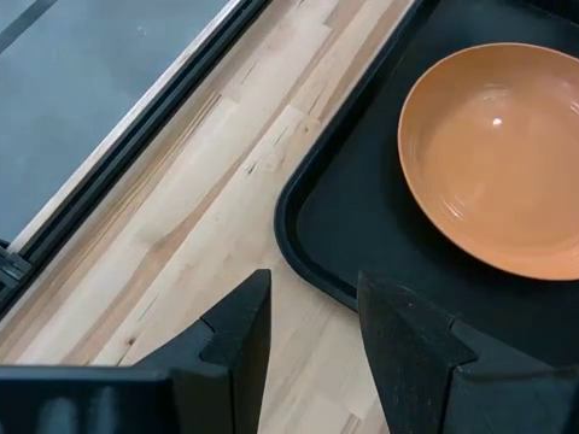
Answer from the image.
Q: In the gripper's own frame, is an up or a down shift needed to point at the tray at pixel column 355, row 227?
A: The gripper should go down.
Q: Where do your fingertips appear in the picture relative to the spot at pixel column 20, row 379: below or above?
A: The fingertips appear above the spot at pixel column 20, row 379 in the picture.
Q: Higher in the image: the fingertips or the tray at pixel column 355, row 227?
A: In the image, the tray at pixel column 355, row 227 appears higher than the fingertips.
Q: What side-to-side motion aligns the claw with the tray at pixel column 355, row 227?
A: It's 58 mm right.
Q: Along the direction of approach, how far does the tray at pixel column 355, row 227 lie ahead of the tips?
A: Looks like 259 mm.
